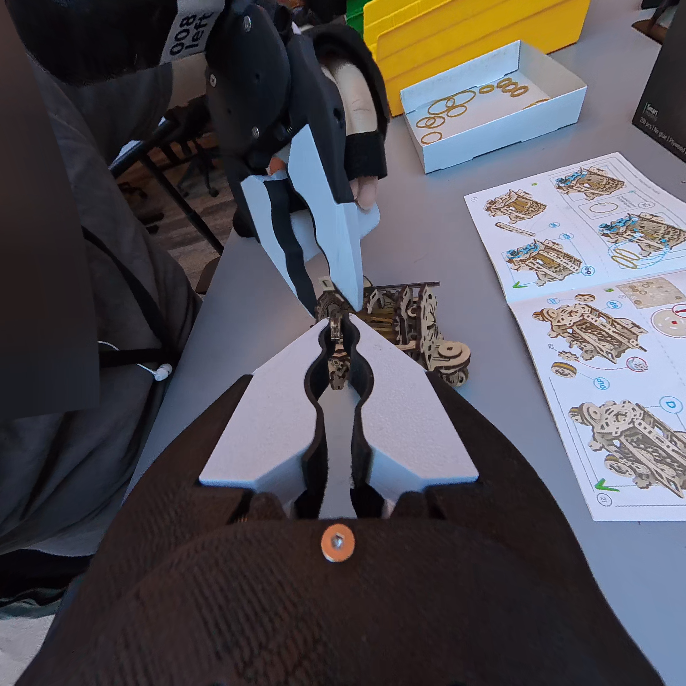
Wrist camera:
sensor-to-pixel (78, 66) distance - 11.0 cm.
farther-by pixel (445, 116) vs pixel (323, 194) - 26.0 cm.
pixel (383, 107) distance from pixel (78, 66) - 15.0 cm.
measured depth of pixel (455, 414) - 8.0 cm.
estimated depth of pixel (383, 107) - 18.0 cm.
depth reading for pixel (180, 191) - 250.8 cm.
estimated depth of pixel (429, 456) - 6.9 cm.
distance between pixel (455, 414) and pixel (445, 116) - 49.6 cm.
